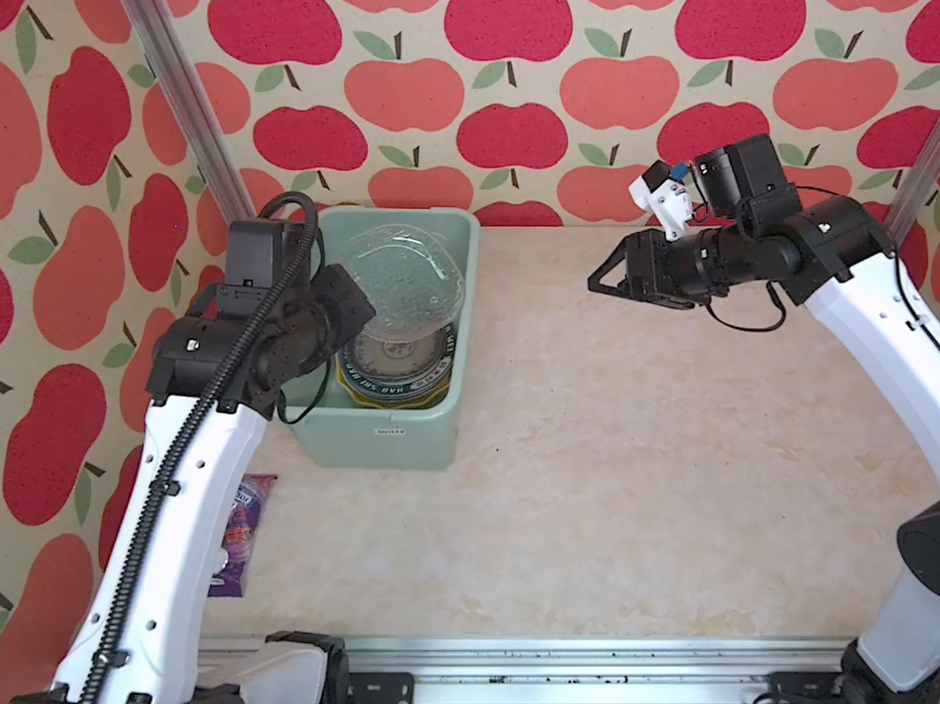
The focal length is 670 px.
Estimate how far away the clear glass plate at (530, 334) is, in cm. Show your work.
True size ≈ 13.8 cm
Opposite edges: (502, 306), (558, 363)
Apparent size = sqrt((558 - 502)^2 + (363 - 306)^2) = 80 px
Depth = focal length * true size / apparent size = 670 * 13.8 / 80 = 115.6 cm
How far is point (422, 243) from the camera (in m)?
0.786
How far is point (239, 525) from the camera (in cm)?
87.0
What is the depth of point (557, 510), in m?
0.906
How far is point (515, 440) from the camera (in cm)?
97.4
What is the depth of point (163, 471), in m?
0.419
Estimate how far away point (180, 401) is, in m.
0.444
